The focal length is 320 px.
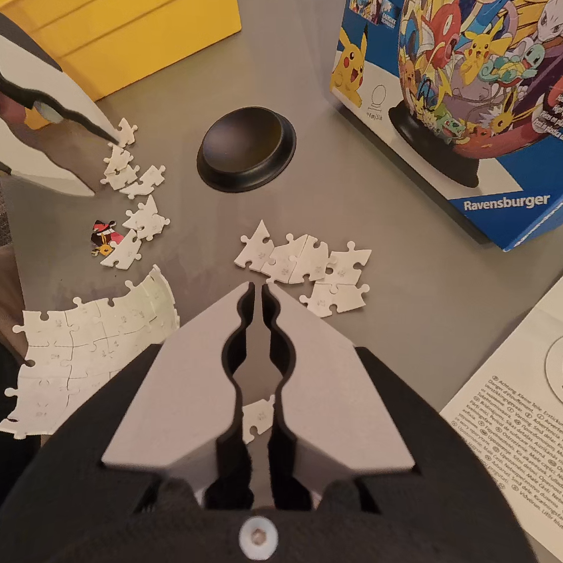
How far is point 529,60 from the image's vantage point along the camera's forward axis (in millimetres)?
169

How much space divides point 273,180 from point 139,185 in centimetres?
13.0

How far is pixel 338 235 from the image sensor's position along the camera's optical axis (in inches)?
9.77

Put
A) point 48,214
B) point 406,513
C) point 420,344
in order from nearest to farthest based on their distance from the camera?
point 406,513
point 420,344
point 48,214

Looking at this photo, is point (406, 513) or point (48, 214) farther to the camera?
point (48, 214)

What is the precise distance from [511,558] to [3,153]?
1.068 feet

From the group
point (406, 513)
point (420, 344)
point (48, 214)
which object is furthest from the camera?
point (48, 214)

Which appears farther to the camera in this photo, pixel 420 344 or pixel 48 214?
pixel 48 214

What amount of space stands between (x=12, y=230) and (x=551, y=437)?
46.2 cm

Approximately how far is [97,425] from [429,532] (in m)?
0.07

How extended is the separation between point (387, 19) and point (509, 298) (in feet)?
0.62

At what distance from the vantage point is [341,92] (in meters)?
0.28

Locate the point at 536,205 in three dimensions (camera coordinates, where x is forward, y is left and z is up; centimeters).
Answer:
(18.3, -13.1, 3.7)

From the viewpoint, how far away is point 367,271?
23.1cm

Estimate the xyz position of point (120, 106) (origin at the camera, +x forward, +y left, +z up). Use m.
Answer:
(0.369, 0.181, 0.191)

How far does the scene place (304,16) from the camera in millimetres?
368

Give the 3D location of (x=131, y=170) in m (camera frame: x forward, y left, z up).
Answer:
(0.319, 0.149, 0.106)

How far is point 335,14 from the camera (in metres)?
0.36

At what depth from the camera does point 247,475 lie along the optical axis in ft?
0.60

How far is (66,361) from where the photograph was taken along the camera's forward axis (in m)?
0.22

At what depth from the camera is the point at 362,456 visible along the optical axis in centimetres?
6.3

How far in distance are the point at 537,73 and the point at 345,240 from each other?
0.12 m
